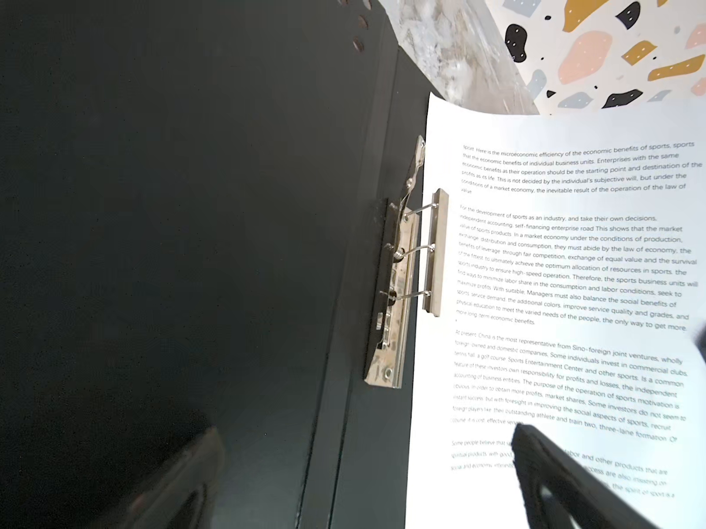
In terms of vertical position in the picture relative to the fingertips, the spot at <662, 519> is further down.
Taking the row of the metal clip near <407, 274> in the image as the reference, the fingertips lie below it.
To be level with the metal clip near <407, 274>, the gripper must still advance 9.2 cm.
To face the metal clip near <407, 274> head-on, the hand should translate 2.5 cm right and 1.3 cm up.
